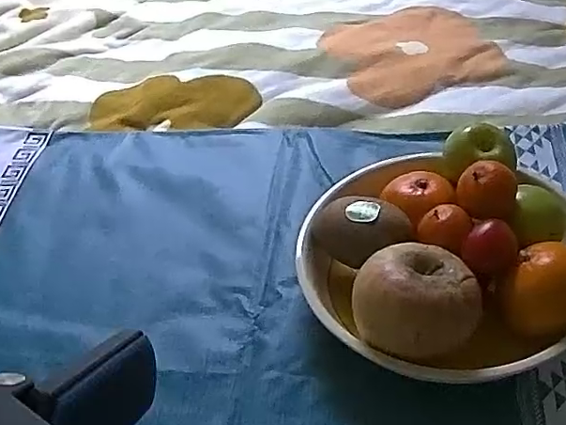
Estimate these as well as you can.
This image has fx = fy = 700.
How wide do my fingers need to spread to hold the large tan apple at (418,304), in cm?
7.1 cm
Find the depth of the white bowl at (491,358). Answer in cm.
38.8 cm
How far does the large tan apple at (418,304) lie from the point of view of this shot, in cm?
36.6 cm
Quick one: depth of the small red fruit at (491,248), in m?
0.405 m
